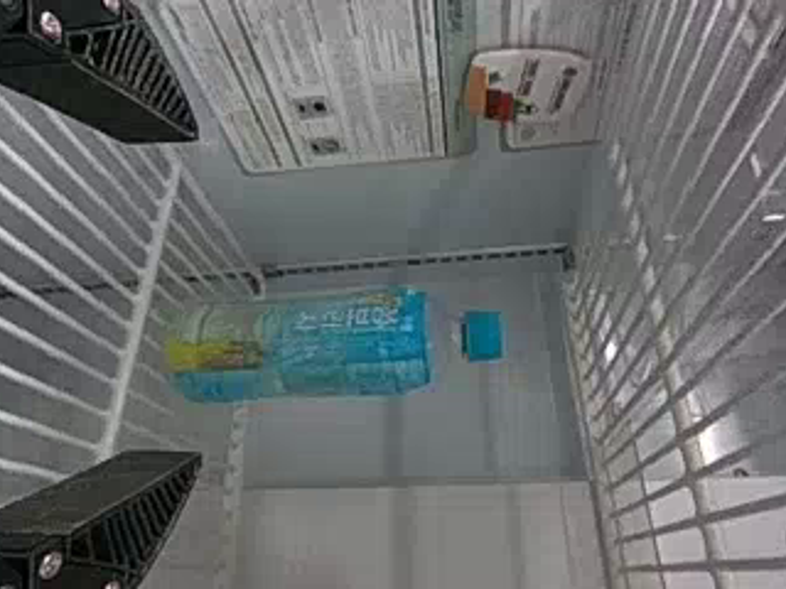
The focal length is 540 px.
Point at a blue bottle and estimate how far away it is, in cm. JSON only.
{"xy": [357, 342], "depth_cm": 30.6}
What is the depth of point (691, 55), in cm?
20.3
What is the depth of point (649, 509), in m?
0.303
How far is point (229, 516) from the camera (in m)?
0.402
